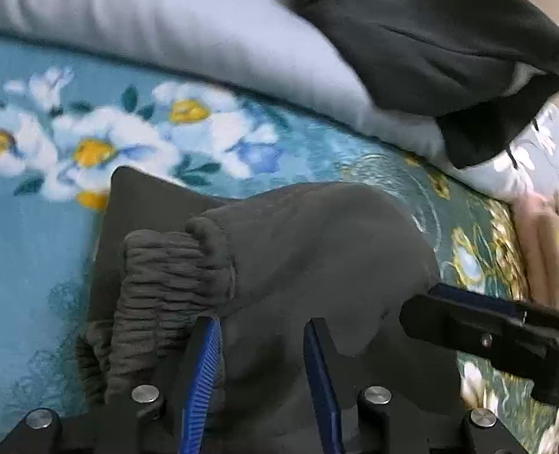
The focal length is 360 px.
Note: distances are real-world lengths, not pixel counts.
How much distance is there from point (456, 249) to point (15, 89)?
1.397 feet

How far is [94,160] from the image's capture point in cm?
18.5

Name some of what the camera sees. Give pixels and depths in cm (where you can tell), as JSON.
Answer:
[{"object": "black garment", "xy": [425, 28], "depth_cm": 30.6}, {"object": "gathered band", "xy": [164, 289]}]

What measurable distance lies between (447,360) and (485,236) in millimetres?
325

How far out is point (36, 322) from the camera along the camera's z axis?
0.139 meters

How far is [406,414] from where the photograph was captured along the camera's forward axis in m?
0.068

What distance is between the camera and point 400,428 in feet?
0.211

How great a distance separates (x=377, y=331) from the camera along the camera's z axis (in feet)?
0.491

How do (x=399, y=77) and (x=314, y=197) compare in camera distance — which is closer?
(x=314, y=197)

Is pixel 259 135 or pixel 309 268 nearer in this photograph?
pixel 309 268

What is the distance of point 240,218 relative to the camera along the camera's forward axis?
0.135m

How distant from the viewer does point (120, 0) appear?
182 millimetres

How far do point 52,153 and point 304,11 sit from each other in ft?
0.794

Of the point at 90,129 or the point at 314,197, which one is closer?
the point at 314,197

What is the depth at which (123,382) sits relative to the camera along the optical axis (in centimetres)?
9.7

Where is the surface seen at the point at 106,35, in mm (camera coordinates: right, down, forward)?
(-111, -127, 190)

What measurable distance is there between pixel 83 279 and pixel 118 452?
0.420 ft

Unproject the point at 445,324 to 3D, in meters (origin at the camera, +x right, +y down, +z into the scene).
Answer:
(0.065, 0.038, 0.125)
